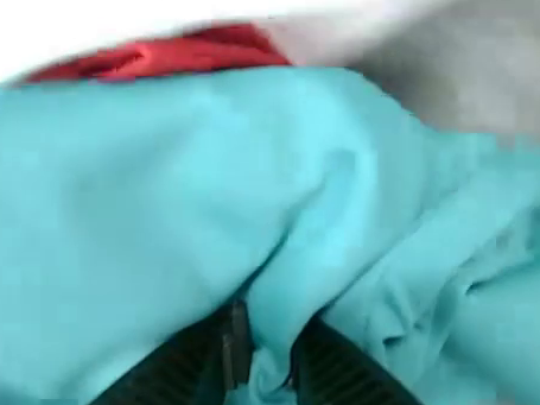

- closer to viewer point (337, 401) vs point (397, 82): Point (337, 401)
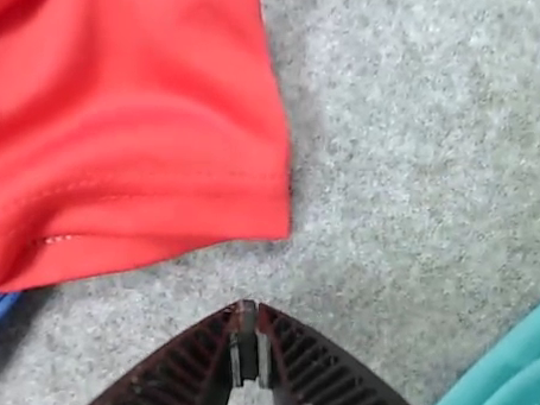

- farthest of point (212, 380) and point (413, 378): Point (413, 378)
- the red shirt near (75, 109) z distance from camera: 13 centimeters
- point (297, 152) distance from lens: 15 centimeters
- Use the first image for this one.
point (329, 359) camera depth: 11 centimeters
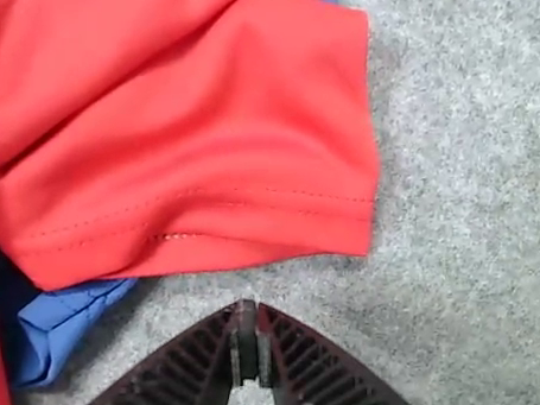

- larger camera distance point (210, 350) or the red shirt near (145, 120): The red shirt near (145, 120)
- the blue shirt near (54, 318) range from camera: 15 centimeters
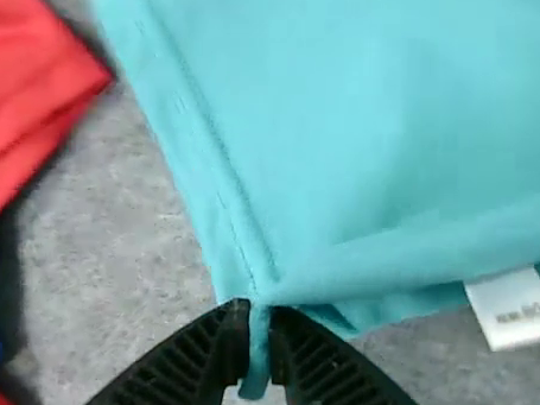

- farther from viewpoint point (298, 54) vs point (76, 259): Point (76, 259)
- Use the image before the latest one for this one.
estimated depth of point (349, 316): 17 centimeters
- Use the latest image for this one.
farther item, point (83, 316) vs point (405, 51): Point (83, 316)
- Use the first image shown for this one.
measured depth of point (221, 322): 12 centimeters
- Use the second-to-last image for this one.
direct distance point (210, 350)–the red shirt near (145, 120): 7 centimeters
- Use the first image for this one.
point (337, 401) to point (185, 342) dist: 4 centimeters
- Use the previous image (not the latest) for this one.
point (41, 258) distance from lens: 15 centimeters
